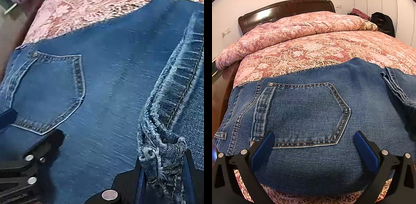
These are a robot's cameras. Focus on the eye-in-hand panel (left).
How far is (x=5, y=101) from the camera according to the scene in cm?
29.1

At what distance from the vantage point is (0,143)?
0.253m

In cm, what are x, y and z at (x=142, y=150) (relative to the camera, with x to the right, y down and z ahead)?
(2.2, 2.7, 10.8)

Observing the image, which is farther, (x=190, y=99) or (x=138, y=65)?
(x=138, y=65)

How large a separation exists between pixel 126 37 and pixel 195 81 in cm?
10.6

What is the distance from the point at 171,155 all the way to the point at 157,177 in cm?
1.5

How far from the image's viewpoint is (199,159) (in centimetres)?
11.5

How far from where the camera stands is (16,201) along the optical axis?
14.2cm

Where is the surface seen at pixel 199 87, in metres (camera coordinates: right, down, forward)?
(0.069, -0.011, 0.134)

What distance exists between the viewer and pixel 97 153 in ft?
0.573

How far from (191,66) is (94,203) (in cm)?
12.0

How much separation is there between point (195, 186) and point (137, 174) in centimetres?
2.8

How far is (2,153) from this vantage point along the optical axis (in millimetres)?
240

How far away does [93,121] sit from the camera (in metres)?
0.194

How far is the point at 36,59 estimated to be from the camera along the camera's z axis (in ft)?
1.001

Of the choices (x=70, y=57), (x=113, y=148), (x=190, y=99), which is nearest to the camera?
(x=190, y=99)

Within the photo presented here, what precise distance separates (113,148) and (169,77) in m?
0.074

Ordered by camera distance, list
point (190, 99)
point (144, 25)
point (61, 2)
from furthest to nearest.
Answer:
point (61, 2)
point (144, 25)
point (190, 99)

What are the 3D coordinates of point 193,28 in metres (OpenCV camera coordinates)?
(0.077, -0.066, 0.158)

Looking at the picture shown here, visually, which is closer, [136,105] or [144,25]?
[136,105]

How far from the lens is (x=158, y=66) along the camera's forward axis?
0.176 m

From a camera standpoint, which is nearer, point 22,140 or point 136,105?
point 136,105
